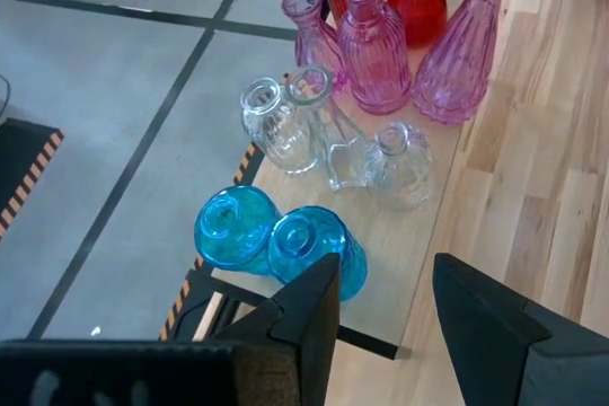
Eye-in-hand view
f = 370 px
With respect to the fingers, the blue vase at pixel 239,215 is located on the left.
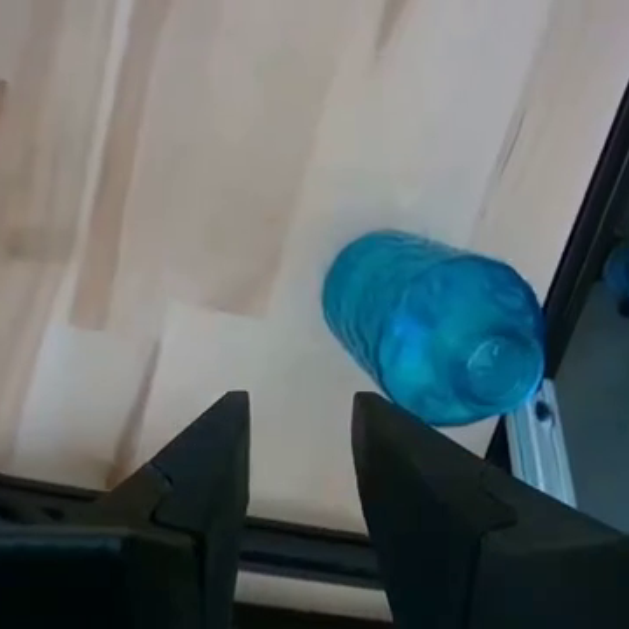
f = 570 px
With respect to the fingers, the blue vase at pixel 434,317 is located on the right.
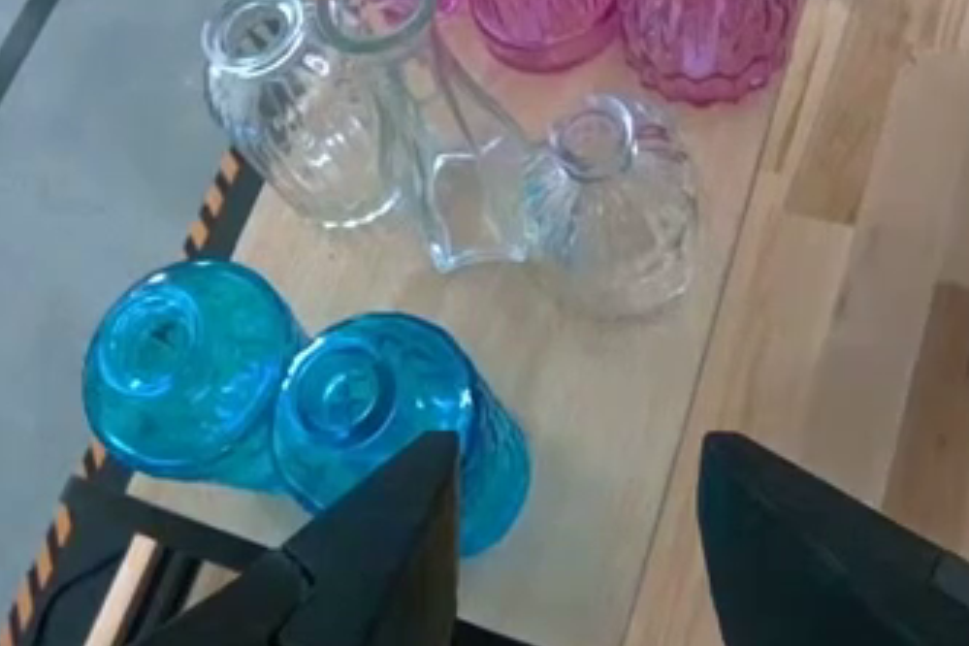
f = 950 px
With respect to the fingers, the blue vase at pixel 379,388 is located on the left.
